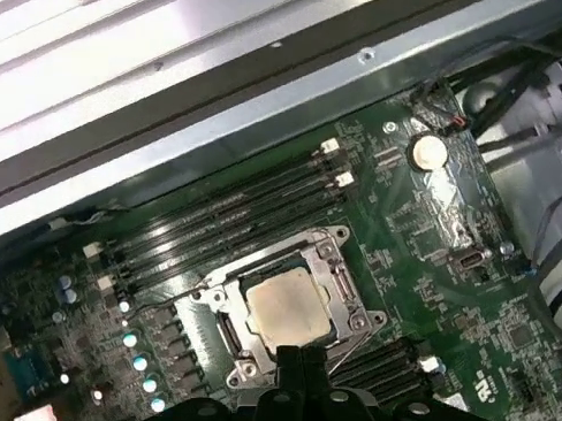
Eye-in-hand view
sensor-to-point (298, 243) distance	272 mm
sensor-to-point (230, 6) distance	295 mm
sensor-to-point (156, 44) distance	294 mm
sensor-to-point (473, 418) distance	105 mm
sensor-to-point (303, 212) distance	271 mm
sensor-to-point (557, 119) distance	291 mm
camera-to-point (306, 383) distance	132 mm
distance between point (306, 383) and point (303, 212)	148 mm
